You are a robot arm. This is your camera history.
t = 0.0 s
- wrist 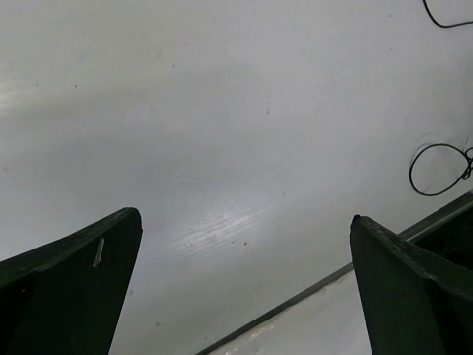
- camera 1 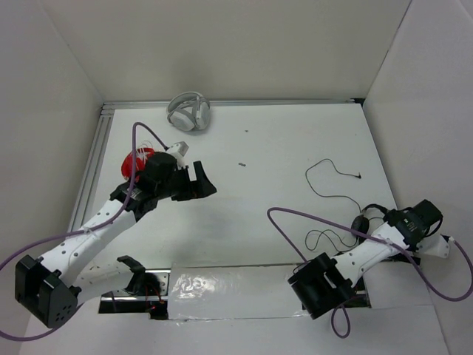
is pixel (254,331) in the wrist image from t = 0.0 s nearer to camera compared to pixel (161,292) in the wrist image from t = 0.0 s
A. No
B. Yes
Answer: A
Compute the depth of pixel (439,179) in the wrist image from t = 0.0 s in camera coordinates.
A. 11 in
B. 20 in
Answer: B
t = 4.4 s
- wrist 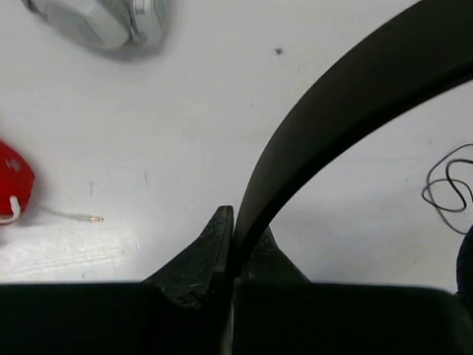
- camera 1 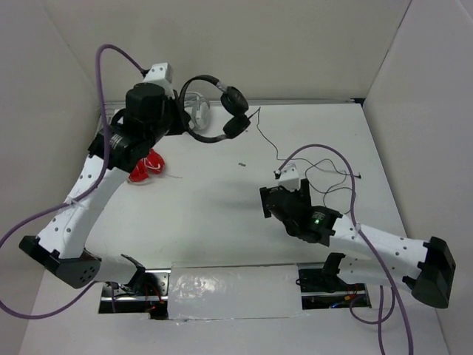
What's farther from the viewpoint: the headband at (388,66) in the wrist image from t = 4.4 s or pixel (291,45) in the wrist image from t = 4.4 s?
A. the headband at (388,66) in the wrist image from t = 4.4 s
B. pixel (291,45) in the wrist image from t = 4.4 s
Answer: B
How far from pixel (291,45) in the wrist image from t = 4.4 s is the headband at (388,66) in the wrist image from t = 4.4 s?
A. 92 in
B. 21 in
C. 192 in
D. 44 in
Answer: B
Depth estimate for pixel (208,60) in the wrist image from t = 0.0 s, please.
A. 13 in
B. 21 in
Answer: A
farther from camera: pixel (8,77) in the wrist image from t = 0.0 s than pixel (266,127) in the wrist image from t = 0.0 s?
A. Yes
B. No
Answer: B
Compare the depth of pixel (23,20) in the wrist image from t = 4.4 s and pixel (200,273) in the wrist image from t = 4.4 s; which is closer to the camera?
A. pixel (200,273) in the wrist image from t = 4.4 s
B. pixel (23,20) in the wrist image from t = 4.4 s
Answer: A
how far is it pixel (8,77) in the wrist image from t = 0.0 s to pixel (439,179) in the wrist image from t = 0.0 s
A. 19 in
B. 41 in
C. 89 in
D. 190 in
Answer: A
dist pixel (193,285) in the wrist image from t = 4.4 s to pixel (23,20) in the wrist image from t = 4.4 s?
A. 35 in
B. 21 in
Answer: B
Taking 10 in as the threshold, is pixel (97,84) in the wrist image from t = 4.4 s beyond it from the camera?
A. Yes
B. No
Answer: A
